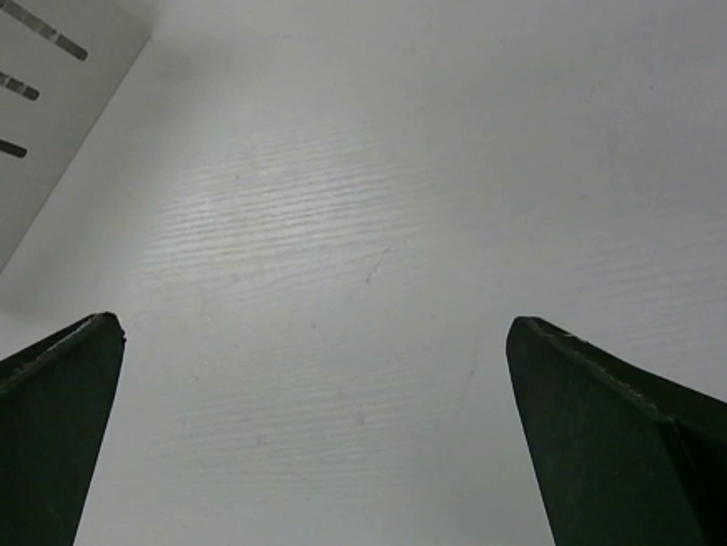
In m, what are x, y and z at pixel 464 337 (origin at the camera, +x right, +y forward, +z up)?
(0.047, 0.316, -0.030)

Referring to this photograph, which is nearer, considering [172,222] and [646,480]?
[646,480]

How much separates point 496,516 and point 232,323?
0.157m

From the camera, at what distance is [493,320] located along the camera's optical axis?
1.032ft

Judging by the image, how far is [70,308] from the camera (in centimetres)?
36.0

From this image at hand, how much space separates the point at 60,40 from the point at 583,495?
1.025 feet

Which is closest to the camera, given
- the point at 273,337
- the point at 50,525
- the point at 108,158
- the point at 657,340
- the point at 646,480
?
the point at 646,480

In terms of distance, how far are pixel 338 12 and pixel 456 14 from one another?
6.2 cm

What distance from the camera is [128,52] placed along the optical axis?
1.170 ft

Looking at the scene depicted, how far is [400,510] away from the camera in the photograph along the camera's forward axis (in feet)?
1.035

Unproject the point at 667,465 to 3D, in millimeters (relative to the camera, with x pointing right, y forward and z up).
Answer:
(37, 85, -23)

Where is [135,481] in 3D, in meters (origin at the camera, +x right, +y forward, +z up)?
(-0.121, 0.343, -0.110)

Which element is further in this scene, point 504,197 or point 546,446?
point 504,197

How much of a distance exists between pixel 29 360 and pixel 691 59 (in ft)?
1.013

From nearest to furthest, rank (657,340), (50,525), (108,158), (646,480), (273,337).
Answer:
(646,480), (50,525), (657,340), (273,337), (108,158)

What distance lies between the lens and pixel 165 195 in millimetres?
354

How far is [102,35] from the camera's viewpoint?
33.3 centimetres

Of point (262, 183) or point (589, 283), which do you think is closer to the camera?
point (589, 283)

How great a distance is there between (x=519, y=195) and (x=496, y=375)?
8.5 cm

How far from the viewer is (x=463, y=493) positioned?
311mm

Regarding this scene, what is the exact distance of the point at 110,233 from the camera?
14.12 inches

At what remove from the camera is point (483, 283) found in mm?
317
